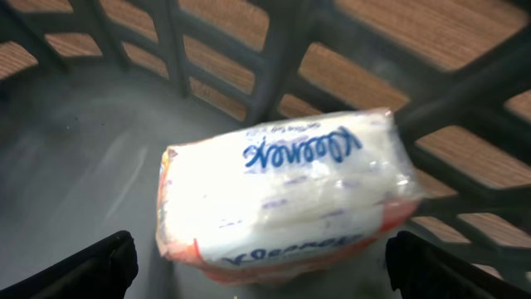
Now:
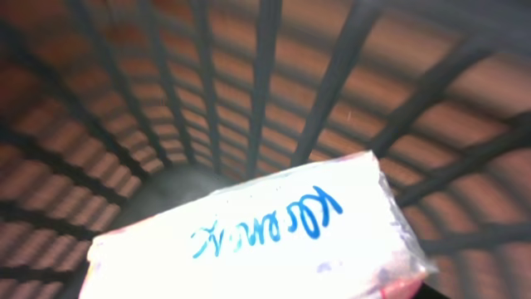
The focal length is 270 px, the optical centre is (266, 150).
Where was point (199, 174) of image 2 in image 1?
[148, 79]
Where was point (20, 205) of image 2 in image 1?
out of view
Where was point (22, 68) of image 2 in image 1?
out of view
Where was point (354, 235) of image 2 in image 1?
moved
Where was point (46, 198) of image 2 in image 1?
out of view
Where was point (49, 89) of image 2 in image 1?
out of view
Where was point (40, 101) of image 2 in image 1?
out of view
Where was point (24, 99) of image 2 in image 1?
out of view
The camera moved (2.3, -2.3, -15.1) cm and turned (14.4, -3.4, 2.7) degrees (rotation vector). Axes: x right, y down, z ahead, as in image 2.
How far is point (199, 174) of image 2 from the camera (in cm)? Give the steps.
Match in image 1: (148, 79)
Lens distortion: small
With the camera's turn undone = (148, 79) rotated by (-14.4, 3.4, -2.7) degrees = (168, 154)
Parallax in x = 168 - 199 = -31 px
Pixels from centre = 168 - 266 = -98 px
Depth = (focal length * move right - pixels from centre * move ahead) / parallax = (270 * 2.3 - (-98) * (-15.1)) / (-31) = (621 - 1479.8) / (-31) = -858.8 / (-31) = 27.7 cm
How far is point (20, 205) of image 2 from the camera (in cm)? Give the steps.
Match in image 1: out of view, so can't triangulate
Depth ~ 16.4 cm
